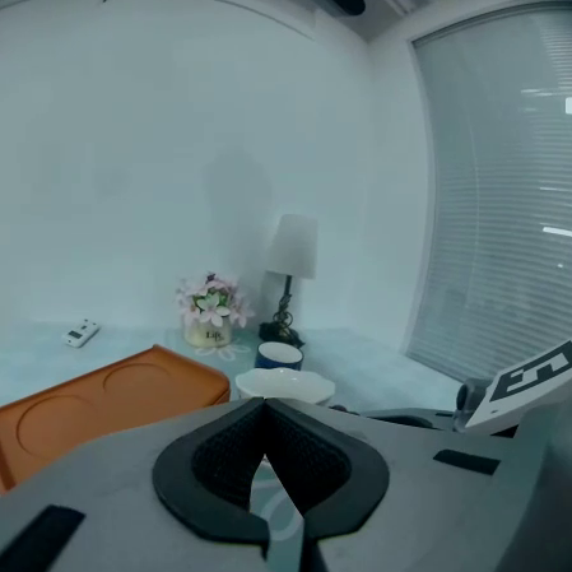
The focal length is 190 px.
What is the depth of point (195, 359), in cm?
40.5
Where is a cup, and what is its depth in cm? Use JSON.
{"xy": [273, 354], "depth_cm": 29.6}
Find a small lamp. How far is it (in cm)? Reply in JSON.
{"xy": [293, 252], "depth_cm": 51.5}
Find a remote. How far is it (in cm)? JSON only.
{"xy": [80, 334], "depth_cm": 34.6}
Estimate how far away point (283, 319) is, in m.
0.594
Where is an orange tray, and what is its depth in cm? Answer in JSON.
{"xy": [157, 384], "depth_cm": 20.5}
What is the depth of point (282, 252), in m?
0.523
